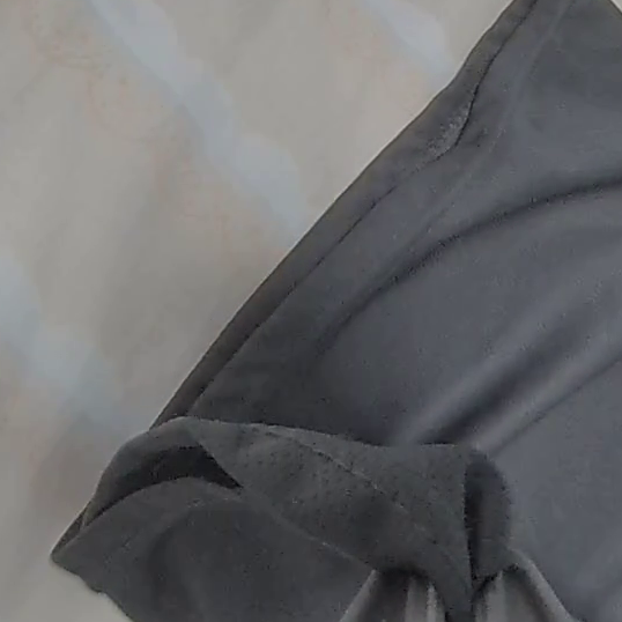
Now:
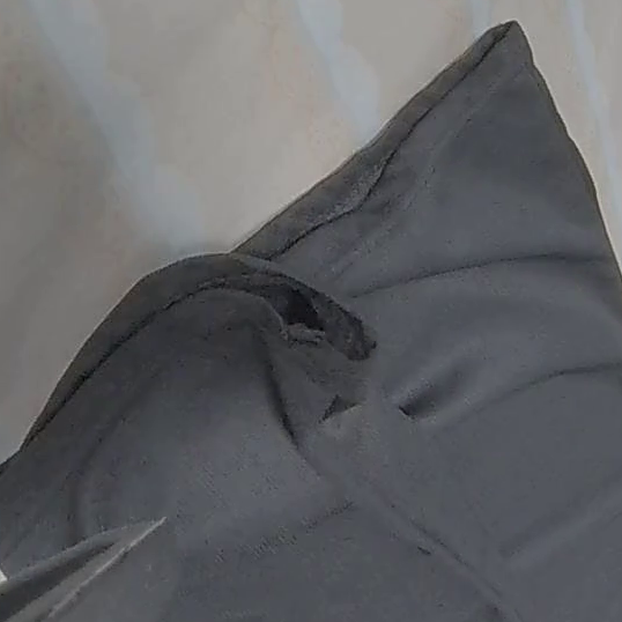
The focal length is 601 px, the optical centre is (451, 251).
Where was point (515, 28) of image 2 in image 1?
out of view
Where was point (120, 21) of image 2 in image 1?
[183, 12]
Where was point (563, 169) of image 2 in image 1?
out of view
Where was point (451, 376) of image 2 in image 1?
[596, 309]
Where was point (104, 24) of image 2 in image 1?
[169, 17]
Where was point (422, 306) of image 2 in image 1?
[546, 238]
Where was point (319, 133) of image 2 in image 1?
[396, 83]
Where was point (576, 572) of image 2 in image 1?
out of view
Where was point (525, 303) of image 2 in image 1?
out of view
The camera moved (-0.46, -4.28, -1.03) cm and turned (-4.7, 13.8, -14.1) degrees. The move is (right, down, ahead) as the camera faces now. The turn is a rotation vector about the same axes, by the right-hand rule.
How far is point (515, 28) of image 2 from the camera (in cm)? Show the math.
Match in image 1: out of view, so can't triangulate
Depth ≈ 25.8 cm
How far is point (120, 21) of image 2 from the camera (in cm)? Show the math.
Match in image 1: (183, 12)
Lens distortion: too large to triangulate
Depth ≈ 14.5 cm
